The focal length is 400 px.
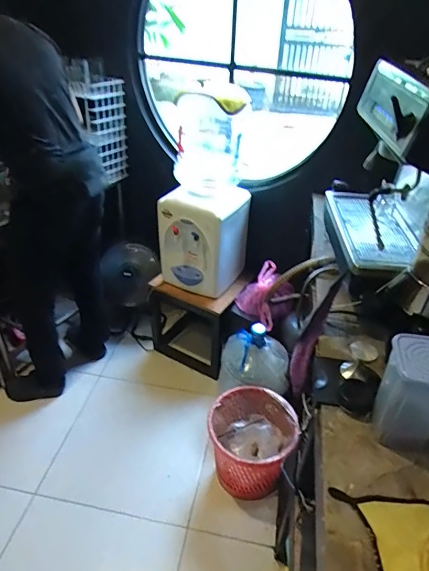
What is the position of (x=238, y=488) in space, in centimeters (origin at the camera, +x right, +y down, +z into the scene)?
(9.1, 76.1, 150.5)

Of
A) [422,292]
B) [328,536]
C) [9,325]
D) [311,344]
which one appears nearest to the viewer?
[328,536]

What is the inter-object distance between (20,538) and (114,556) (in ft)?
1.118

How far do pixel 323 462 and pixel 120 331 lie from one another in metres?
1.755

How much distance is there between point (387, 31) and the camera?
1275 mm

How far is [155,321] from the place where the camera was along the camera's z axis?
231.8cm

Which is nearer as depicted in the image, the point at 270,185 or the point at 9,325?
the point at 270,185

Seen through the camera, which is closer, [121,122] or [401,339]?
[401,339]

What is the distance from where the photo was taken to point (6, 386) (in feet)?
6.225

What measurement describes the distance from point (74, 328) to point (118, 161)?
93.5cm

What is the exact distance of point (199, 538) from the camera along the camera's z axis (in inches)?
58.03

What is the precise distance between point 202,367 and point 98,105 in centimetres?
134.7

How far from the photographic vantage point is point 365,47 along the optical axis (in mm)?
1323

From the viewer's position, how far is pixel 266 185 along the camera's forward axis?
182.4 cm

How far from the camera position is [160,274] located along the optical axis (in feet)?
6.378

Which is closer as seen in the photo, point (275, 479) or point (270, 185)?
point (275, 479)

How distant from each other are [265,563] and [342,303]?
1.007 meters

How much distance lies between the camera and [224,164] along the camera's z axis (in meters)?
1.684

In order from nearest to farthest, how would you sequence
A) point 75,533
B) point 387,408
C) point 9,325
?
1. point 387,408
2. point 75,533
3. point 9,325

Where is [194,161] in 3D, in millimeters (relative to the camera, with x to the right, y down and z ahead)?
(-82, -521, 1682)

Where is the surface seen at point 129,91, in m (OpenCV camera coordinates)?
(-0.408, -0.927, 1.922)

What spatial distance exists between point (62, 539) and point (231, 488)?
2.094 ft

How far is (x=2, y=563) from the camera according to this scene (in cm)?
139.2
